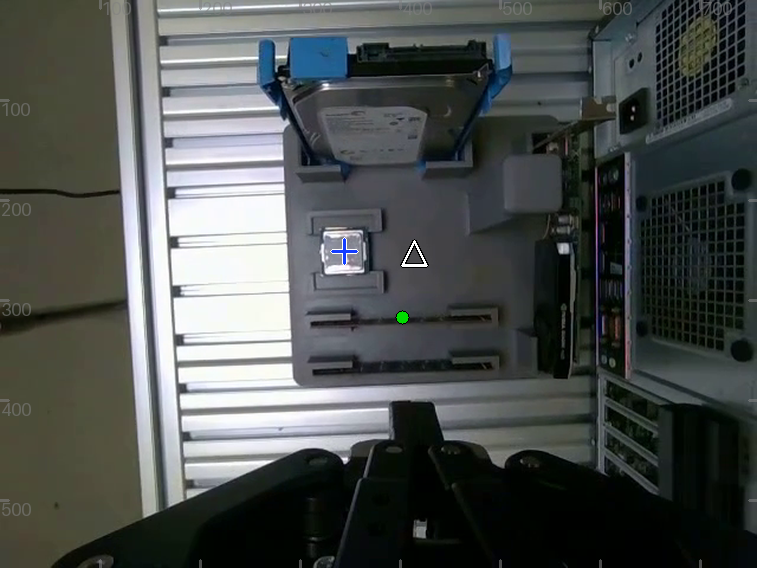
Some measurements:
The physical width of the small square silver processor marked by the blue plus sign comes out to 34 millimeters.
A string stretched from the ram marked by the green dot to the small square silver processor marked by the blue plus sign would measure 69 millimeters.
